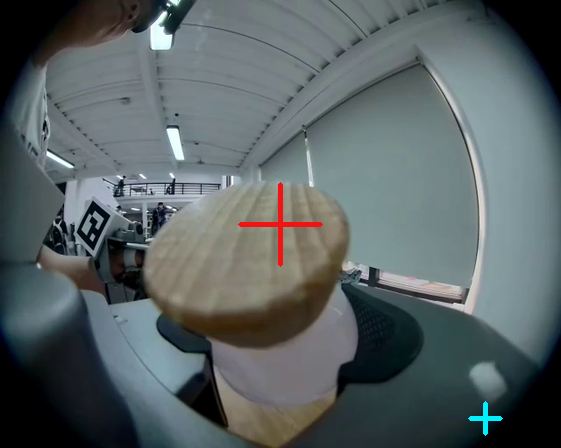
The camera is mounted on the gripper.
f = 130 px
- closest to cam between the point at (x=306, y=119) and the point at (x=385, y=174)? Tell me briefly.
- Should be the point at (x=385, y=174).
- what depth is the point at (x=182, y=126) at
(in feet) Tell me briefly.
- 5.8 ft from the camera.
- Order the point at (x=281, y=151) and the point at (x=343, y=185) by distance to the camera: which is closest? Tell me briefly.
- The point at (x=343, y=185), it seems.
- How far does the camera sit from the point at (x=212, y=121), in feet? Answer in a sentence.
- I'd estimate 6.1 ft.
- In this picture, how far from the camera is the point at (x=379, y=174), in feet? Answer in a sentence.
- It's roughly 3.4 ft from the lens.
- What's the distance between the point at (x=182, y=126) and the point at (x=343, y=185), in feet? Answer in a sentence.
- I'd say 9.5 ft.
